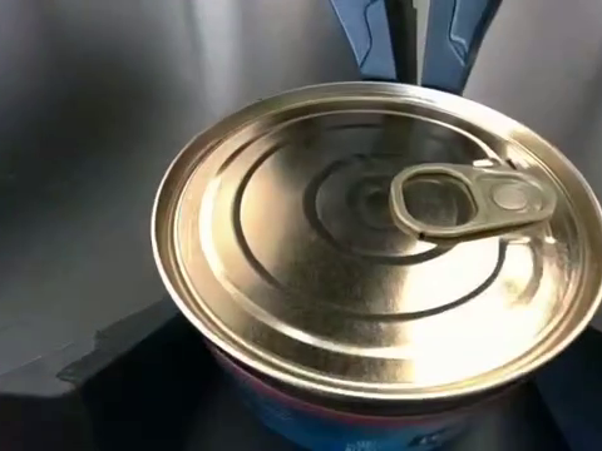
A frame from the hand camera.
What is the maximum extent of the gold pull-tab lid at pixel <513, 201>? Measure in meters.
I make the gold pull-tab lid at pixel <513, 201> about 0.033 meters.

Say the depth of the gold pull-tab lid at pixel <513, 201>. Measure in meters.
Close to 0.080 meters.

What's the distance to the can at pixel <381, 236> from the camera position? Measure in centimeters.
Approximately 7.9 centimeters.

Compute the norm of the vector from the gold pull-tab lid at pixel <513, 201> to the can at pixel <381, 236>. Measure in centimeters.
The distance is about 2.7 centimeters.

